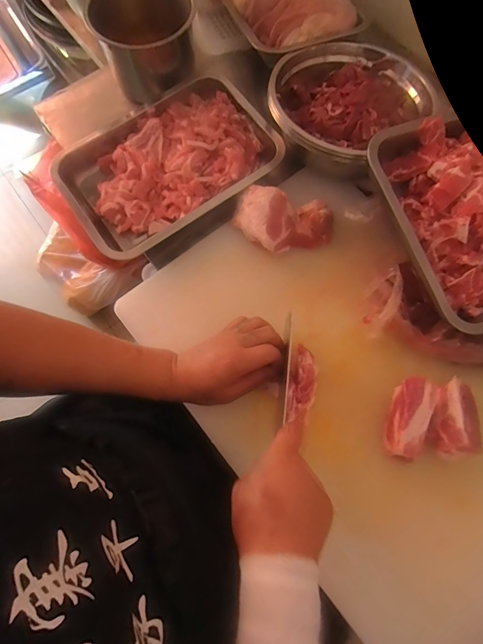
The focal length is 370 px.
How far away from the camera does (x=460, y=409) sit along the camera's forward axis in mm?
437

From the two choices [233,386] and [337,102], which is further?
[337,102]

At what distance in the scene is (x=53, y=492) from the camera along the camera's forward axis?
0.242 m

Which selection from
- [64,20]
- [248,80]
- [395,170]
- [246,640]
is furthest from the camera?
[64,20]

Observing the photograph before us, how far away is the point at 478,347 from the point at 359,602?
0.325 metres

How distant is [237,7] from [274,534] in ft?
2.452

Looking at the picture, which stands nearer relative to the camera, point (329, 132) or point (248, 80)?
point (329, 132)

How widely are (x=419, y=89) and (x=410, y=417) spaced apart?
445 mm

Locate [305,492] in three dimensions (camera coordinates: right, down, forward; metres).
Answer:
(0.054, 0.145, 0.318)

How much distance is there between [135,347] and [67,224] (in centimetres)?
90.2

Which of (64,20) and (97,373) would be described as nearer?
(97,373)

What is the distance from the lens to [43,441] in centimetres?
27.0

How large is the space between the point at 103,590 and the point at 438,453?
1.244 feet

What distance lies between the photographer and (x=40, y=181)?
3.574 feet

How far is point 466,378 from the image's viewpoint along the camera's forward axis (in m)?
0.471

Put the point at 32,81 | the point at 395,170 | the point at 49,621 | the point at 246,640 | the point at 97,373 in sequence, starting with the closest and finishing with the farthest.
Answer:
the point at 49,621 < the point at 246,640 < the point at 97,373 < the point at 395,170 < the point at 32,81

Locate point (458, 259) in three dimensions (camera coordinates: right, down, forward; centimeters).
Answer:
(26.1, -7.5, 44.9)

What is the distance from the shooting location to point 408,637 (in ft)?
1.288

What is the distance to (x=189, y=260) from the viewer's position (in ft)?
1.740

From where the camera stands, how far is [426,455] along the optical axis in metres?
0.444

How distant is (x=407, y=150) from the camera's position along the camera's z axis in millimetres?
484

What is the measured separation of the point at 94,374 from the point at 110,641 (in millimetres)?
225

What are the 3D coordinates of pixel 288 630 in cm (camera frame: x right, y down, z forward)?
(3.3, 21.8, 26.4)
